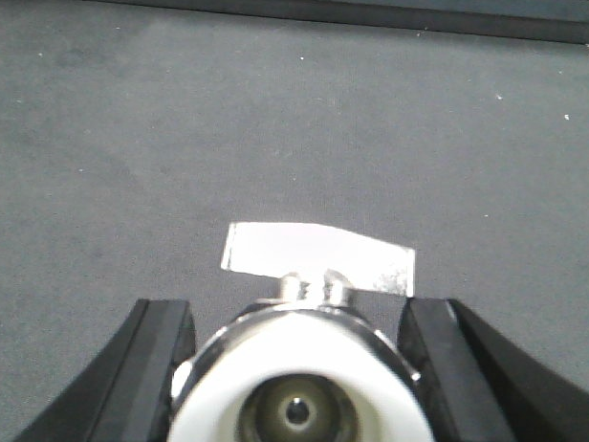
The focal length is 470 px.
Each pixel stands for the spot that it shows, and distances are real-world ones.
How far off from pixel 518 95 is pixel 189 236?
0.528 meters

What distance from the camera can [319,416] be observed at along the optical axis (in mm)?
106

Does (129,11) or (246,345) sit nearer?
(246,345)

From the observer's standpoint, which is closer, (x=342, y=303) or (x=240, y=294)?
(x=342, y=303)

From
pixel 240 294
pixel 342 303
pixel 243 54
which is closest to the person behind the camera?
pixel 342 303

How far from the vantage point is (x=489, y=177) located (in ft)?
1.953

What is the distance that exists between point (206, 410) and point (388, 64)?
73.6 centimetres

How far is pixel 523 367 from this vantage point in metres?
0.085

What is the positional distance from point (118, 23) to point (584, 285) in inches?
30.57

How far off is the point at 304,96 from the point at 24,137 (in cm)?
38.0

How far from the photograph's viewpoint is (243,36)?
0.780m

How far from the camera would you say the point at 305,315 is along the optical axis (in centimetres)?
10.3

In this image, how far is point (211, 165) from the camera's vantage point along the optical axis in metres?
0.595

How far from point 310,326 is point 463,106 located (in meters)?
0.661

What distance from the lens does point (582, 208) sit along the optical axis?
22.40 inches

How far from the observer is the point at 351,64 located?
742mm

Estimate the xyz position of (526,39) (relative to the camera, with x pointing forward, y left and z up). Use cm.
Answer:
(79.1, -39.0, 30.5)

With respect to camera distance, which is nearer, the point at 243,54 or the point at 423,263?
the point at 423,263

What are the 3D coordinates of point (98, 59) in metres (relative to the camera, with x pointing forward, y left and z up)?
(0.728, 0.302, 0.249)

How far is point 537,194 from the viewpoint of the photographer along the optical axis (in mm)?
579

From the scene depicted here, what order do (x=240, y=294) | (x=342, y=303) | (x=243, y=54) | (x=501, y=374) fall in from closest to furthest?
1. (x=501, y=374)
2. (x=342, y=303)
3. (x=240, y=294)
4. (x=243, y=54)

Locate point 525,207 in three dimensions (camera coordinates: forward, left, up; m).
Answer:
(0.566, -0.275, 0.017)

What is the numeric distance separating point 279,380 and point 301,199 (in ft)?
1.520
